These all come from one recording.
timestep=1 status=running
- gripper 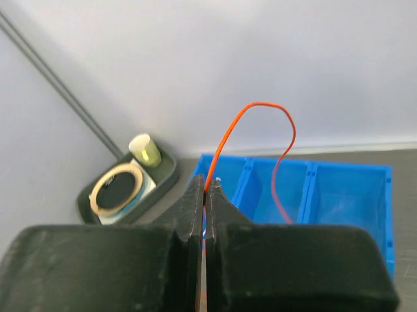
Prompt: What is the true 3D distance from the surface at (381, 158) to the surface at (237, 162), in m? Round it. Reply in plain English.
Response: 0.38 m or so.

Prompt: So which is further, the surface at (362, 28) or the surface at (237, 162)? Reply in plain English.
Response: The farther one is the surface at (237, 162).

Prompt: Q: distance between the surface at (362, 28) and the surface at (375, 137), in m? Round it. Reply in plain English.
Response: Approximately 0.31 m.

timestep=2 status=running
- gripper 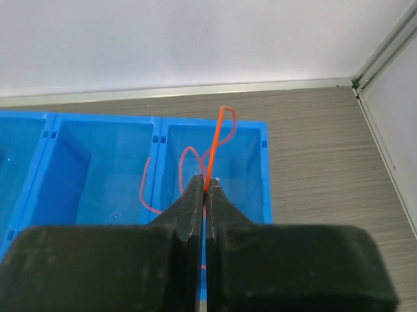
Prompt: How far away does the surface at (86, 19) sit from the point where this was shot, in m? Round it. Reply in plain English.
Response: The depth is 0.39 m.

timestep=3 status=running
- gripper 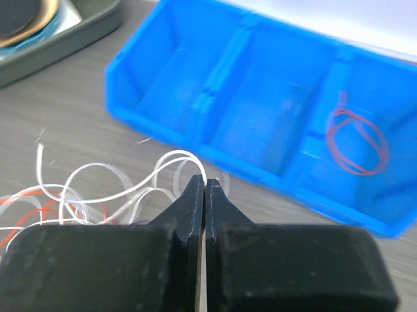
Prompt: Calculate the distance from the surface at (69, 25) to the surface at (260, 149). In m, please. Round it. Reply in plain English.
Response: Somewhere around 0.43 m.

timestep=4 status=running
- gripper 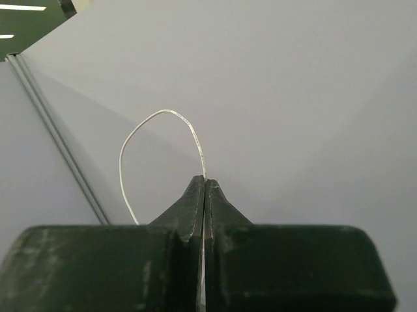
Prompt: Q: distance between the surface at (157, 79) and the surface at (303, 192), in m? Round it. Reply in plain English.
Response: 0.41 m

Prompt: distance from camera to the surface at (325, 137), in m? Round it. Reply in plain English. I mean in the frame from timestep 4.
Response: About 0.47 m.

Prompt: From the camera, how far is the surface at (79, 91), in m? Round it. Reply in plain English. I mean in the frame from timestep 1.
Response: About 0.85 m.

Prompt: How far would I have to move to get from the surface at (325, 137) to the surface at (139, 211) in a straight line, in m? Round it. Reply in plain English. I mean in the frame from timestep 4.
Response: About 0.61 m.

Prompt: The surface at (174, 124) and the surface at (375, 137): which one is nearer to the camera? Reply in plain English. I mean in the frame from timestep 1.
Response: the surface at (375, 137)

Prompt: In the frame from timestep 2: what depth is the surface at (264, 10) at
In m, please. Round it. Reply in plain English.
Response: The camera is 0.41 m from the surface at (264, 10).

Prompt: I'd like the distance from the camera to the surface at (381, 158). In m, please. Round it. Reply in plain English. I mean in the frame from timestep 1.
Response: I'd estimate 0.66 m.

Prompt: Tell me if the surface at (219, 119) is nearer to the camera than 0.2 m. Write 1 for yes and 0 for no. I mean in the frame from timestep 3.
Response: 0

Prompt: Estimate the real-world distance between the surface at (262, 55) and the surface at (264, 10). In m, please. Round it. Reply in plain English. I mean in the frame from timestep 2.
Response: roughly 0.09 m

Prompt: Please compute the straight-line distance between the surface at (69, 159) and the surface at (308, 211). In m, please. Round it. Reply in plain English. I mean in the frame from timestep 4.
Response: Looks like 0.74 m.

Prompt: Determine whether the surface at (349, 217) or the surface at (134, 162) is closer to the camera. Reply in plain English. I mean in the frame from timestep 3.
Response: The surface at (349, 217) is nearer the lens.

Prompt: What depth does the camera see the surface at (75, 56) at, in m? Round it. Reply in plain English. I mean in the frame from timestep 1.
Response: It's about 0.74 m away.

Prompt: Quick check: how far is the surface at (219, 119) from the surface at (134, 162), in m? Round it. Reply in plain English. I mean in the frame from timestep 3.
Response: Approximately 0.16 m.

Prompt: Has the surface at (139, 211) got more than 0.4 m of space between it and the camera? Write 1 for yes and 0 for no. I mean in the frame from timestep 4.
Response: 1

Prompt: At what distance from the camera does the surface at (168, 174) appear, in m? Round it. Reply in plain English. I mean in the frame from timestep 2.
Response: The surface at (168, 174) sits about 0.37 m away.

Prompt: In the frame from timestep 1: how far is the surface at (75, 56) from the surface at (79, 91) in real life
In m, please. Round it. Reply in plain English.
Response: Around 0.14 m.

